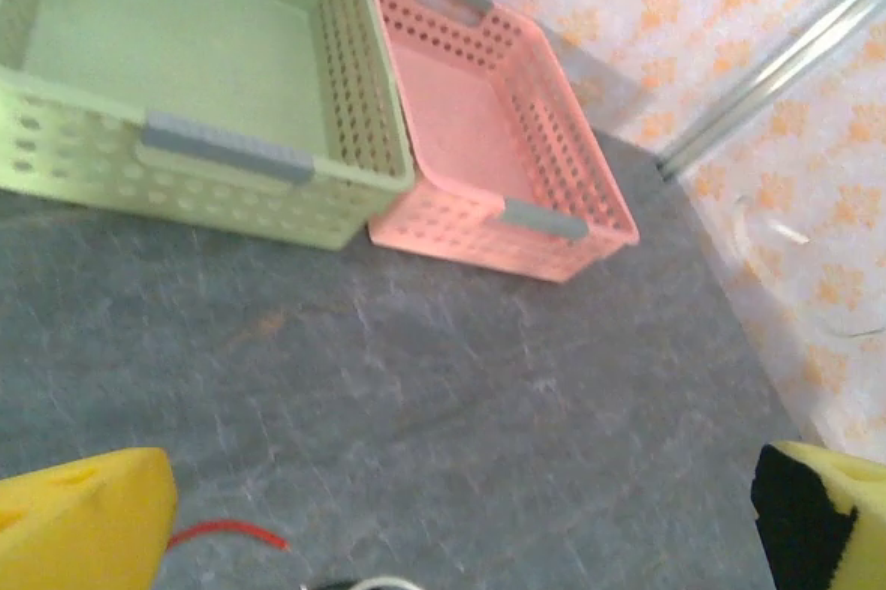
Viewed through the wrist-mounted camera, the green basket at (185, 66) is displaced vertically from the gripper's boresight by 1.3 cm up.
For the tool tip to get to the grey strip at (171, 134), move it 13.1 cm to the left, 0.6 cm up and 19.1 cm forward.
The approach-axis offset between the TCP and the green basket at (185, 66) is 35.1 cm.
With the gripper as reference, the green basket at (185, 66) sits to the left.
